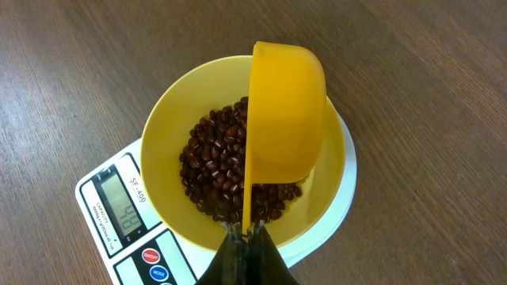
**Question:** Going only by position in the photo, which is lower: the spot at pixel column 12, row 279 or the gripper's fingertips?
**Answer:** The spot at pixel column 12, row 279.

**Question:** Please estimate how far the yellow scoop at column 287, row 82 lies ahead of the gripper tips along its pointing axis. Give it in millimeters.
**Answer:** 41 mm.

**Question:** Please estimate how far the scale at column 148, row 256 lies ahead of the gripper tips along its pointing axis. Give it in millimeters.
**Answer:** 70 mm.

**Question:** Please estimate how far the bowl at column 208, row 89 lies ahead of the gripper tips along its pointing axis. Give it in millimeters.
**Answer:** 107 mm.

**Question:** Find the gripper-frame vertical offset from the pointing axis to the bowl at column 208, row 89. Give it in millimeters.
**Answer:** Up: 30 mm.

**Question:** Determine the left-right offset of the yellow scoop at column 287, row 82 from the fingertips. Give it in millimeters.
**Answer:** Right: 16 mm.

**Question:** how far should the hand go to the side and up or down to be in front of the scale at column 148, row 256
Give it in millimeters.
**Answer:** Left: 80 mm / down: 91 mm.

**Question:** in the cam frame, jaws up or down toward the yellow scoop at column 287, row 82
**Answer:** Up.

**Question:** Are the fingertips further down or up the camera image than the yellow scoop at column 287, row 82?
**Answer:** Down.

